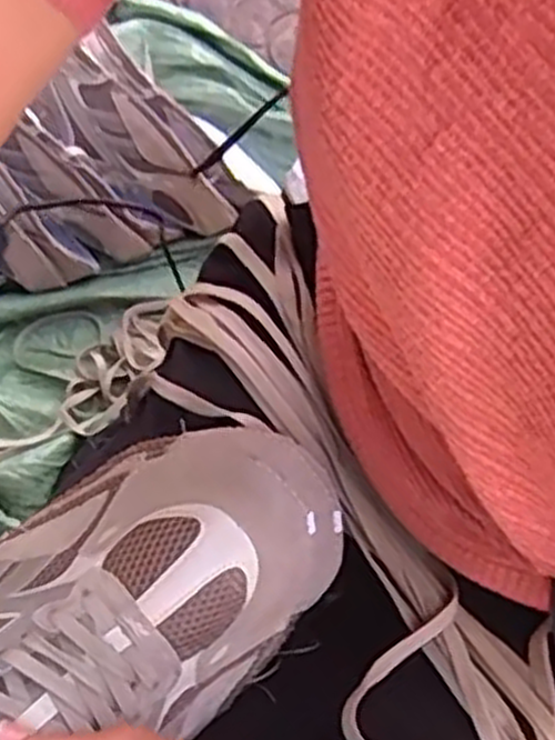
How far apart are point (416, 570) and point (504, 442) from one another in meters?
0.143

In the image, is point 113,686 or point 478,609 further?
point 478,609

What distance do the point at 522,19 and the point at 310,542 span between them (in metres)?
0.237

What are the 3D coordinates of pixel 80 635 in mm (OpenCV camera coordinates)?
(-87, 117, 367)

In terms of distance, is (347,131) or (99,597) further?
(99,597)

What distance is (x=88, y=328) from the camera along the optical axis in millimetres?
849

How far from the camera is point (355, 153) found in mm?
270

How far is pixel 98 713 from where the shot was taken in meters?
0.360

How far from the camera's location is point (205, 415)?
0.438 metres

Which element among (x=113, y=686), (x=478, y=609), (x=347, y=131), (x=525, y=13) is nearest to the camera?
(x=525, y=13)

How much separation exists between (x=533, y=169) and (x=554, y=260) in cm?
2.4

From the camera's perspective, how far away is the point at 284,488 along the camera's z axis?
393mm

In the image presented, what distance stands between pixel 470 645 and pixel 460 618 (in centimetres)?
1.3

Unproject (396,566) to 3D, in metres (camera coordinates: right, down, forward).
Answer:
(0.057, 0.096, 0.422)

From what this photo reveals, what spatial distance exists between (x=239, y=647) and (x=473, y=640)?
10.9cm

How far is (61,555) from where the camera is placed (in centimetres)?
39.5

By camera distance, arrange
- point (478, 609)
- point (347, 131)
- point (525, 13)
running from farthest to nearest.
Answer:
point (478, 609), point (347, 131), point (525, 13)

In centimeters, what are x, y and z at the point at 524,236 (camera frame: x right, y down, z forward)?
(6.3, -3.3, 24.5)

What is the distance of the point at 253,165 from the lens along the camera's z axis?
936 mm

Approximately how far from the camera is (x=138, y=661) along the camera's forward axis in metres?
0.367

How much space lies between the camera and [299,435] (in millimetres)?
425

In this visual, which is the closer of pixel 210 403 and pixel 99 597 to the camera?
pixel 99 597

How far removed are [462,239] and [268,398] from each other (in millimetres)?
194
